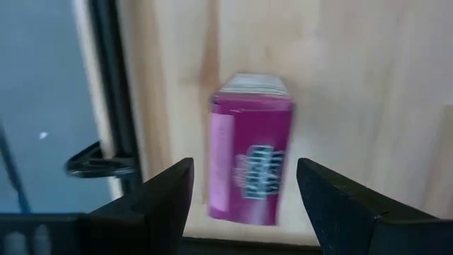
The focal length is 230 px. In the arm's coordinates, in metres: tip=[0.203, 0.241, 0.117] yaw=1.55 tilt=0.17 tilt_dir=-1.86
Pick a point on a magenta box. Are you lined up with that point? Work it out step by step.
Magenta box: at (252, 163)
Spot straight below the gripper: (249, 166)
Offset right in the image ≈ 0.001 m
Offset up in the image ≈ 0.002 m
Image right, in the arm's axes = (cos(yaw), sin(yaw)) = (cos(1.55), sin(1.55)) = (0.021, 1.000)
Image up, in the arm's axes = (-sin(yaw), cos(yaw)) = (-1.000, 0.021)
Move = offset right × image right + offset up × image up = 0.001 × (0.021, 1.000) + 0.002 × (-1.000, 0.021) = (-0.002, 0.001) m
New position = tip + move = (0.203, 0.241) + (-0.002, 0.001) = (0.201, 0.242) m
Distance to move = √((-0.002)² + 0.001²) = 0.002 m
Lined up (within 0.02 m)? 0.002 < 0.02, so yes
